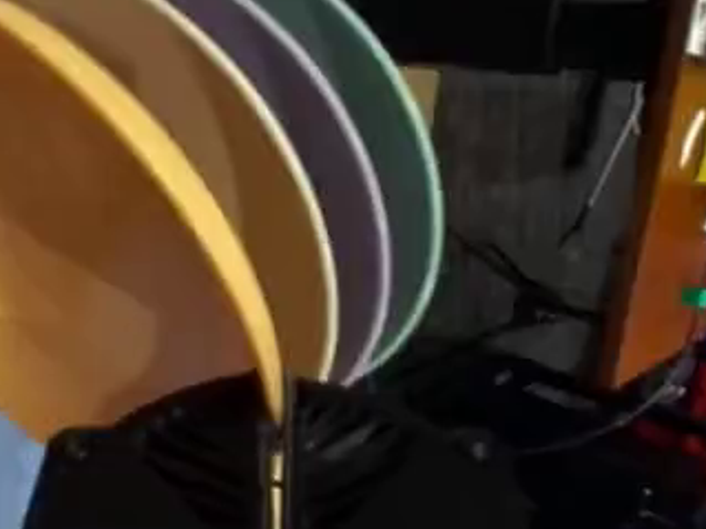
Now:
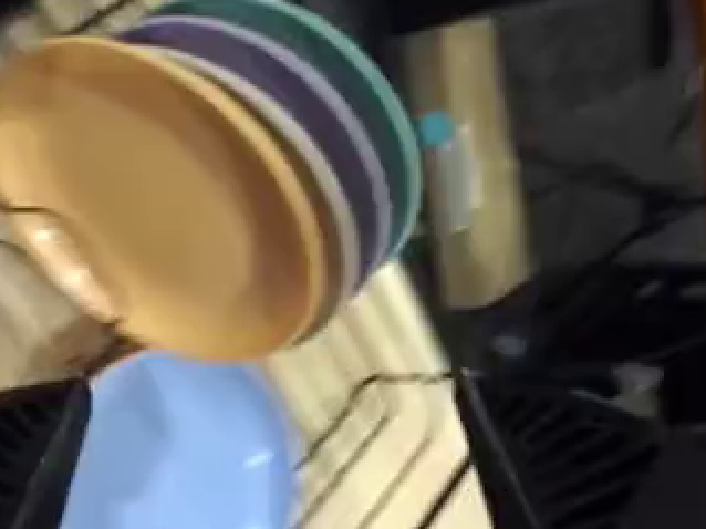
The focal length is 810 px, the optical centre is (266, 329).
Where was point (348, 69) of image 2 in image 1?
[388, 118]
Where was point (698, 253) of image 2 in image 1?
[557, 360]
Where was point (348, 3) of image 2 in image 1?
hidden
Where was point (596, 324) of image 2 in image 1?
[449, 398]
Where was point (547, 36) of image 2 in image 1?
[484, 107]
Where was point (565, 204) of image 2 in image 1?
[453, 275]
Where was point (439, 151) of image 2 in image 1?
hidden
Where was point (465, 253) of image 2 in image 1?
hidden
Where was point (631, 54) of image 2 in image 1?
[550, 149]
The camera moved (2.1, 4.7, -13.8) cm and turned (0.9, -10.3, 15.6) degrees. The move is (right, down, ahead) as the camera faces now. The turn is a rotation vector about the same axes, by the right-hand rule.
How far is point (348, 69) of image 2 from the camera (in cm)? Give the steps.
In image 1: (388, 118)
Lens distortion: small
Without the rotation = (388, 118) rotated by (-0.9, 10.3, -15.6) degrees = (477, 78)
Shift in x = 477 - 348 = 129 px
Pixels from centre = 477 - 266 = 211 px
Depth = (focal length · move right - pixels from centre · move ahead) / shift = (810 · 2.1 - 211 · (-13.8)) / 129 = (1701 - (-2911.8)) / 129 = 4612.8 / 129 = 35.8 cm
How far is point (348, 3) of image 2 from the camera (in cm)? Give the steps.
In image 1: hidden, so can't triangulate
Depth ≈ 172.6 cm
